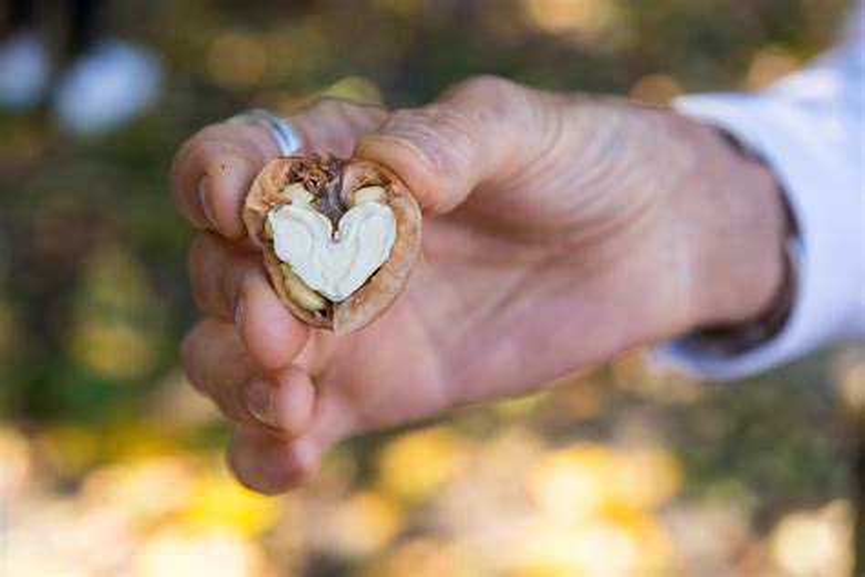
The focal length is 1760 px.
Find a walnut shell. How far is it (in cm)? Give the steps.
Location: (334, 205)
Edge pixels: (283, 157), (387, 307)
Apparent span = √((387 − 283)² + (307 − 157)²) = 183 px
True span ≈ 3.6 cm
Depth = focal length × true span ÷ apparent span = 1760 × 3.6 ÷ 183 = 34.6 cm
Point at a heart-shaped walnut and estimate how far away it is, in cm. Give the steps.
Location: (334, 236)
Edge pixels: (276, 159), (385, 309)
Apparent span = √((385 − 276)² + (309 − 159)²) = 185 px
True span ≈ 3.7 cm
Depth = focal length × true span ÷ apparent span = 1760 × 3.7 ÷ 185 = 35.2 cm
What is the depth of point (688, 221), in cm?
46.6
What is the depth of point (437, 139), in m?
0.353
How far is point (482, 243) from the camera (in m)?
0.429
